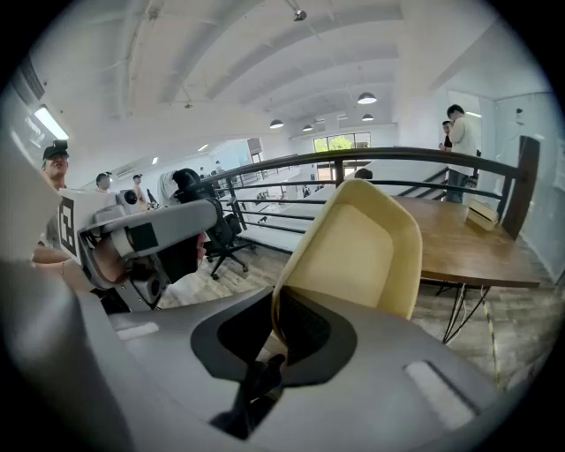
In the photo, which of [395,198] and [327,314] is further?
[395,198]

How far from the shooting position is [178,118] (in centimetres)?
266.8

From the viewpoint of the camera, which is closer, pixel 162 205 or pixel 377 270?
pixel 377 270

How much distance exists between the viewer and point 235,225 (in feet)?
4.304

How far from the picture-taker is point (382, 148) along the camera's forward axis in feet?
2.153

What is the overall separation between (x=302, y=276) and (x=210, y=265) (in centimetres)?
179.0

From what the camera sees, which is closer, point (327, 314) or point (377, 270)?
point (327, 314)

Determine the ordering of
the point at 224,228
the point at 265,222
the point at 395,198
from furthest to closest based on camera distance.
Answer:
the point at 265,222
the point at 224,228
the point at 395,198

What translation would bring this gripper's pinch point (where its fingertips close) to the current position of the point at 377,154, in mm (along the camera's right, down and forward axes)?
(614, -484, 583)

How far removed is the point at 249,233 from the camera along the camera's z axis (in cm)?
188.6

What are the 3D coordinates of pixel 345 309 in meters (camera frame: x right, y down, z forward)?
(0.037, 0.051, 0.065)

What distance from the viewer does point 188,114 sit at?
2.779 m

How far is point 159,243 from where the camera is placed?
83 millimetres

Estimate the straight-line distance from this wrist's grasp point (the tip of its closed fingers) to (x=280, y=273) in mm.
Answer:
1251

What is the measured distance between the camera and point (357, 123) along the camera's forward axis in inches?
170.63

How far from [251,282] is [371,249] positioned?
128.4cm

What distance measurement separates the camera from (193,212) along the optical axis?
3.76 inches

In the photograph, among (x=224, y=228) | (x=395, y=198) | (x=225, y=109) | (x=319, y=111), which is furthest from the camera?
(x=319, y=111)

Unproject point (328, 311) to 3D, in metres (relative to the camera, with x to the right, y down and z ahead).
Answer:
(0.027, 0.050, 0.065)

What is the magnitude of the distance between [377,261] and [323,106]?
20.759 feet

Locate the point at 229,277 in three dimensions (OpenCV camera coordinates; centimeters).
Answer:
(-57.2, 59.8, 133.4)

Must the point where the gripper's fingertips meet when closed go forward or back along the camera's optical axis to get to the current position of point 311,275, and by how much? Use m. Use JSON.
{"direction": "forward", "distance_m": 0.024}

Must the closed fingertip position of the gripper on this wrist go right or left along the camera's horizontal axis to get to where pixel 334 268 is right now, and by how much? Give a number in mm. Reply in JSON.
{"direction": "right", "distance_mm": 64}

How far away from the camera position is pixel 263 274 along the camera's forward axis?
1.304m

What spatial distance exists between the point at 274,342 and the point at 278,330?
3.151ft

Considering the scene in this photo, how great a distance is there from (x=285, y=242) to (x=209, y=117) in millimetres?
4571

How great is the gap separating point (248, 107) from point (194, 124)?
1997 mm
